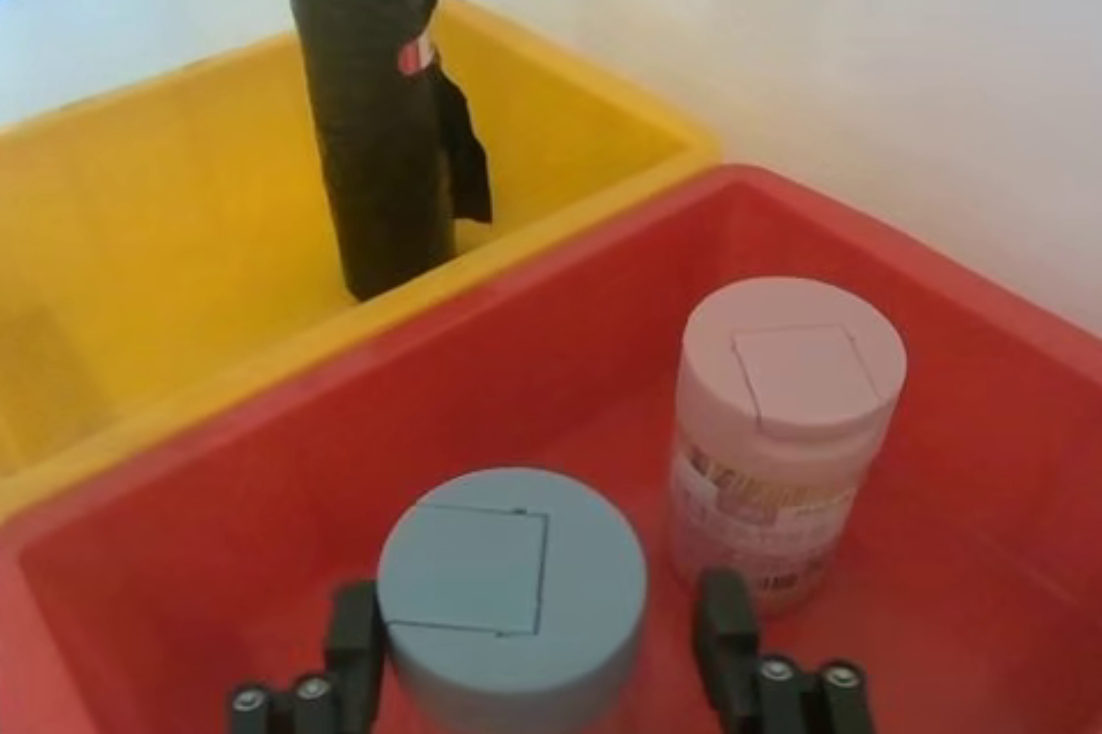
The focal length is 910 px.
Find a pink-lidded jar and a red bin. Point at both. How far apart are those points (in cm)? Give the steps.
Pink-lidded jar: at (785, 442), depth ≈ 19.0 cm
Red bin: at (162, 557), depth ≈ 21.2 cm
Gap across the image ≈ 14.2 cm
Depth gap = 21.2 − 19.0 = 2.2 cm
Straight-line distance = √(gap across the image² + depth gap²) = √(14.2² + 2.2²) = 14.4 cm
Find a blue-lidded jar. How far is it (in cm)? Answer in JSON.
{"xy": [509, 597], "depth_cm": 16.4}
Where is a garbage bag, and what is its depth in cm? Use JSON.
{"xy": [371, 72], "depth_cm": 26.5}
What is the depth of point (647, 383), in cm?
30.0
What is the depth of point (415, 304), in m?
0.237
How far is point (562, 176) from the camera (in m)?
0.336
